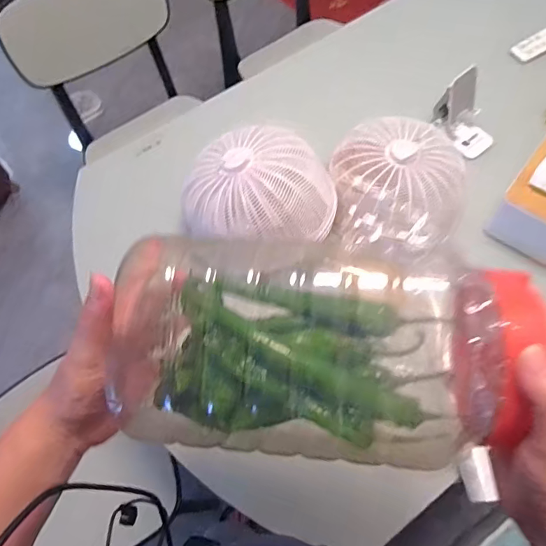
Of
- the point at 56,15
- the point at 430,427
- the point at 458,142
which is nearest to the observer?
the point at 430,427

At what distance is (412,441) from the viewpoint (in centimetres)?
32.4

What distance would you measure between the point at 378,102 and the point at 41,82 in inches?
33.61

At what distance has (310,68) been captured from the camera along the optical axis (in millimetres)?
999

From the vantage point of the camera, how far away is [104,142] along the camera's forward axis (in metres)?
1.30

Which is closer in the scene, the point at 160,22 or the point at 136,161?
the point at 136,161

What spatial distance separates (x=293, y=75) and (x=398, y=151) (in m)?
0.41

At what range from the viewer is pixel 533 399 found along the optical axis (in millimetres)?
246

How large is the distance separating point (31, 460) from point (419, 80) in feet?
3.27

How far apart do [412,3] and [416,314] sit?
88.0 centimetres

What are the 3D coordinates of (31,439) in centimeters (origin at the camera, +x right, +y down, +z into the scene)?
(-16.8, 11.6, 30.7)

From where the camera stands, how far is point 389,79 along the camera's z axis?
99.8cm

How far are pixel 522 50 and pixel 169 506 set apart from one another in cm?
118.2

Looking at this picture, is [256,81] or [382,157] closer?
[382,157]

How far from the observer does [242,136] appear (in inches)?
27.53

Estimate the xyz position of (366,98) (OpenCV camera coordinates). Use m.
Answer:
(0.208, -0.387, 1.011)

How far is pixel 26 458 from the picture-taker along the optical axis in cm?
30.4

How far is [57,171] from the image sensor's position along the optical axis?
1770 mm

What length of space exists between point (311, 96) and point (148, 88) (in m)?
1.46

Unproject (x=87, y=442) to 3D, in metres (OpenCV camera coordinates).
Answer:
(-0.138, 0.127, 0.329)

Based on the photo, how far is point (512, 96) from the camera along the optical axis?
36.57 inches

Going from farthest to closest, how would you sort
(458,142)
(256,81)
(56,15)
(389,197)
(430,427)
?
(56,15)
(256,81)
(458,142)
(389,197)
(430,427)

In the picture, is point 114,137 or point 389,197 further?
point 114,137
